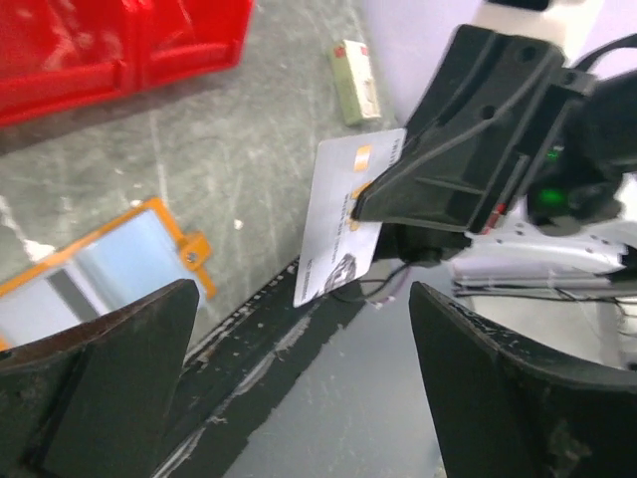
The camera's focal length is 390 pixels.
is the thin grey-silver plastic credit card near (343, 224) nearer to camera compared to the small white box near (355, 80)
yes

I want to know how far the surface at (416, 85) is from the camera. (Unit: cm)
71.2cm

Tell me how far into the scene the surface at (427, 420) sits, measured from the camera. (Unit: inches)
26.5in

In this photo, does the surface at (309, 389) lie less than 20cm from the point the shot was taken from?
no

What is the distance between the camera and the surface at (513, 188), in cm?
21.3cm

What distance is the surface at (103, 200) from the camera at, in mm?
303mm

